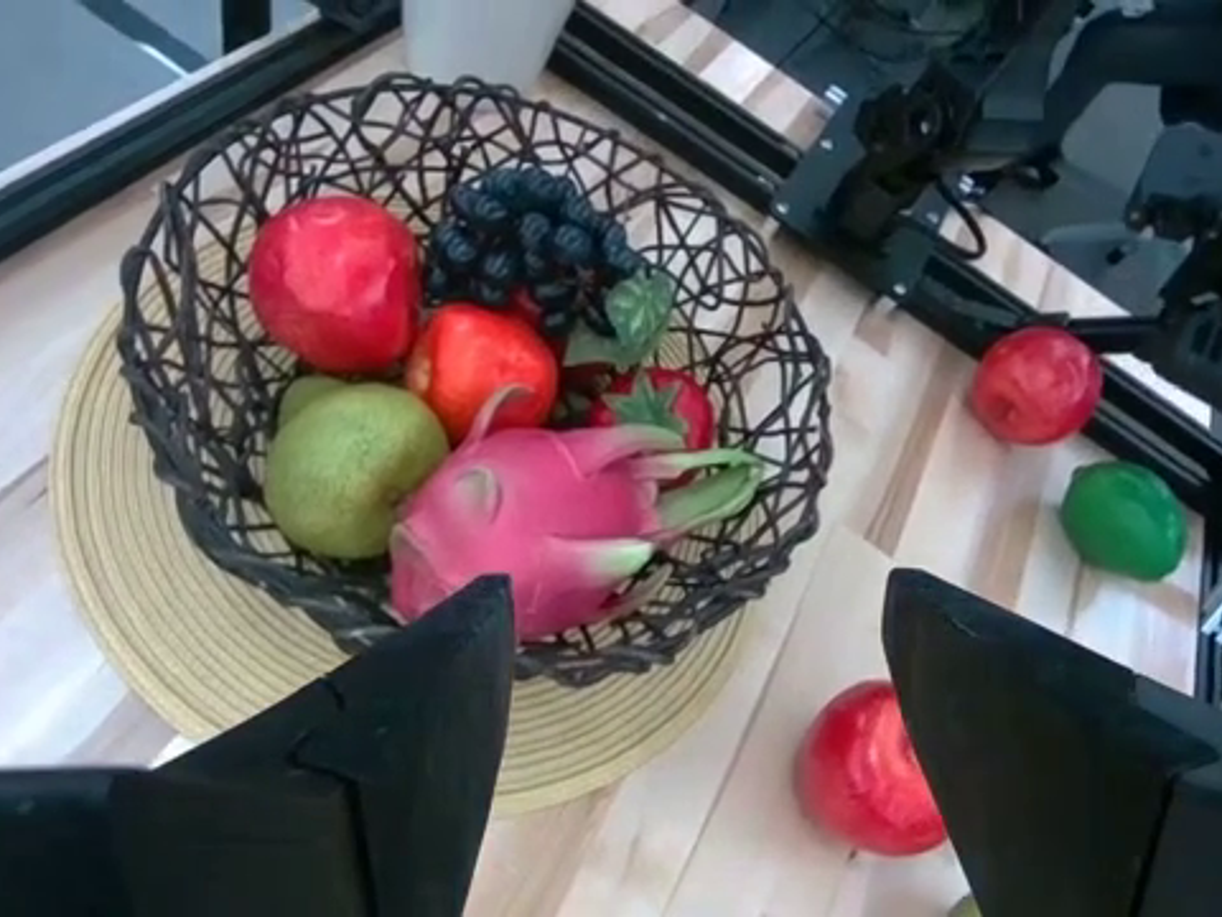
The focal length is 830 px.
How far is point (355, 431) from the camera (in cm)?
34.1
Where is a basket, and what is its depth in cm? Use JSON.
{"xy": [380, 141], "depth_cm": 42.8}
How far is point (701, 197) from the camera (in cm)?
44.8
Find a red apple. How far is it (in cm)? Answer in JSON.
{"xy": [337, 294], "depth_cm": 36.1}
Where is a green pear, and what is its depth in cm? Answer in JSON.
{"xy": [357, 447], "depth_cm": 33.9}
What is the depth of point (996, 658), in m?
0.078
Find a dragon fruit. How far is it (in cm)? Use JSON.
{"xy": [546, 508], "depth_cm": 31.8}
